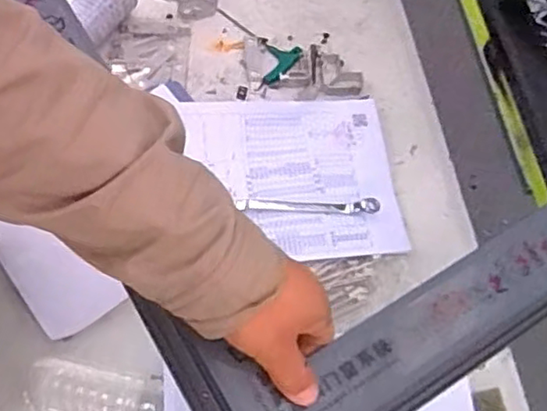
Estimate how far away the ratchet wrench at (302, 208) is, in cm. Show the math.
Edges: (239, 209), (381, 206)
Actual size parallel to the image plane ≈ 17.5 cm
Size in the image = sqrt((381 - 239)^2 + (209 - 206)^2) = 142 px
Focal length ≈ 620 px
Depth = focal length * actual size / size in the image = 620 * 17.5 / 142 = 76.4 cm
